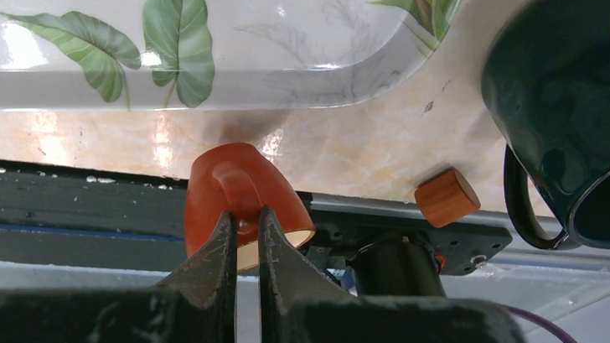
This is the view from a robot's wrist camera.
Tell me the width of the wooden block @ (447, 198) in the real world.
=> Around 34mm
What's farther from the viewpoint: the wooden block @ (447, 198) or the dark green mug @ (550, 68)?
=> The wooden block
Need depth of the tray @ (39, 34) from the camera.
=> Around 155mm
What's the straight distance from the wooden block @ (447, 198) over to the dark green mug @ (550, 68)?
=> Around 106mm
